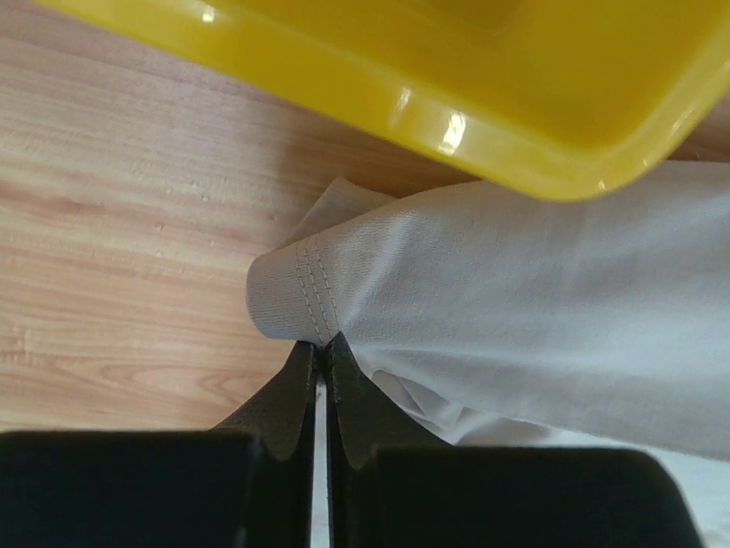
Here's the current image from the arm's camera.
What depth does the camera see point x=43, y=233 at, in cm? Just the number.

16.1

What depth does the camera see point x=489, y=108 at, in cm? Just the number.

8.7

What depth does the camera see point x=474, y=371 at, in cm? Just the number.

19.8

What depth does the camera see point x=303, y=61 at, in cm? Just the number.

7.9

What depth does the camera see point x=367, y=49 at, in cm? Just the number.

8.1

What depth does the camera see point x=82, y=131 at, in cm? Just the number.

14.1

